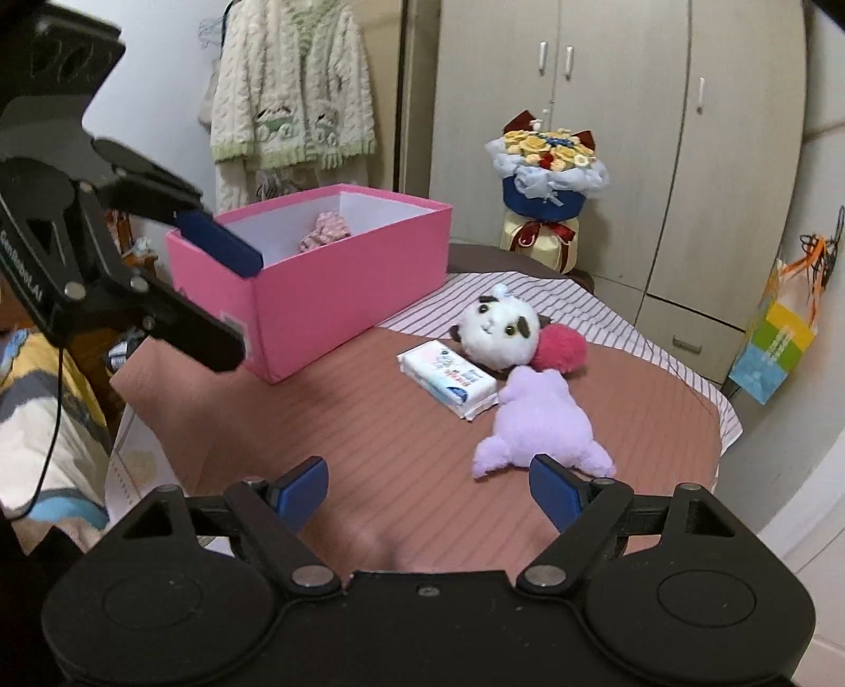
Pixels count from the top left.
The real width of the white cat-face plush at x=497, y=332 is roughly 2.8 inches.
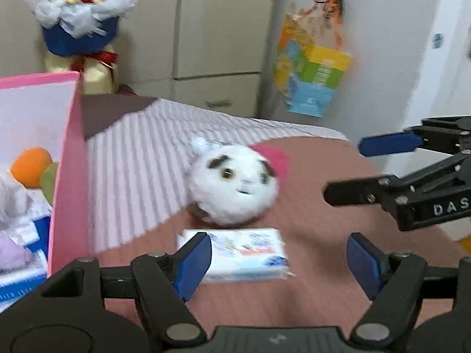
The real width of the white plush at x=232, y=182 is roughly 3.0 inches.
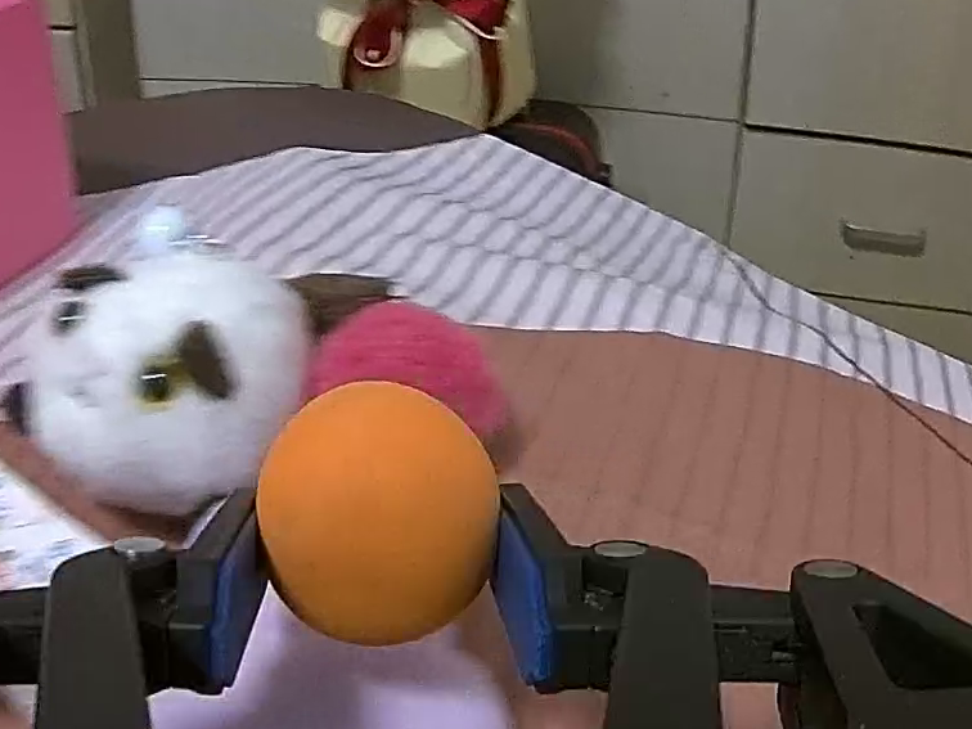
The real width of the orange ball at x=378, y=491 is roughly 1.3 inches.
